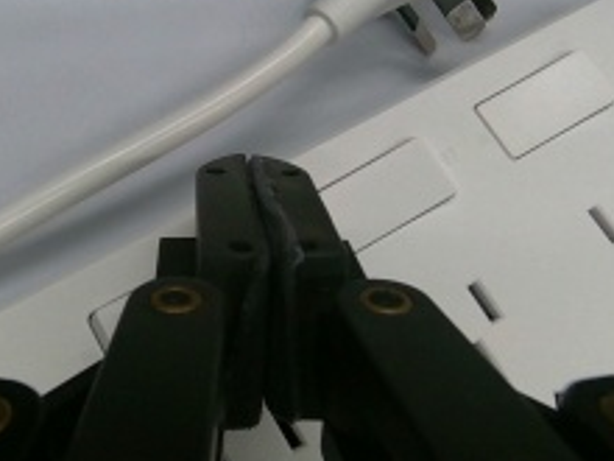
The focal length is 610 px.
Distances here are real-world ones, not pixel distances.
distance from point <140, 325> to point <26, 48>? No need to be exact.
roughly 10 cm

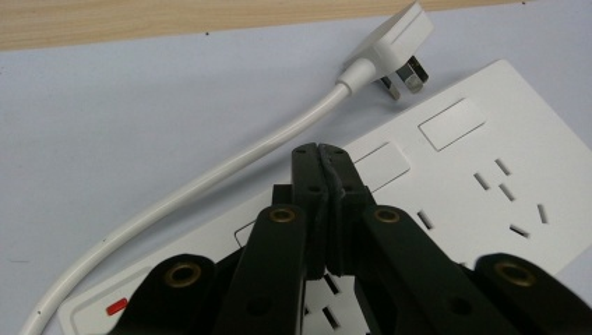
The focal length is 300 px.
distance from point <369, 292> to point <313, 309>? No need to be exact.
roughly 4 cm

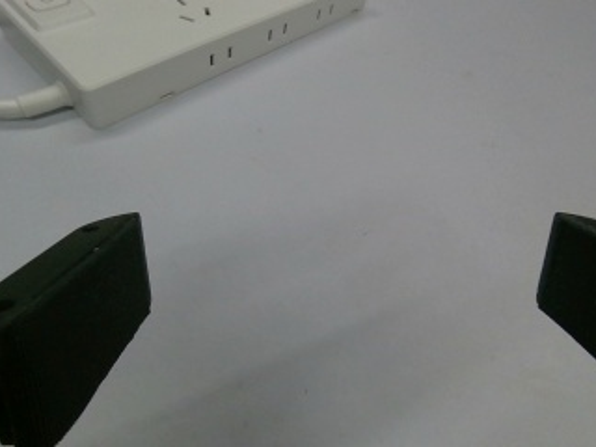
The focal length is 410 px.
distance from point <505, 99> to point <75, 218>? No need to be exact.
roughly 27 cm

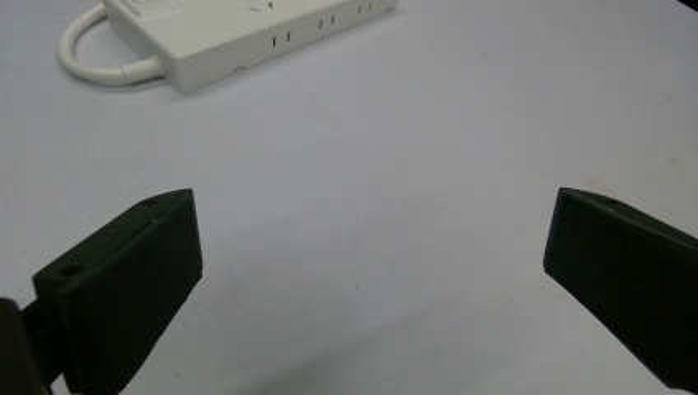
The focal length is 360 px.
distance from point <316, 374> to point <632, 265>? No need to be exact.
roughly 11 cm

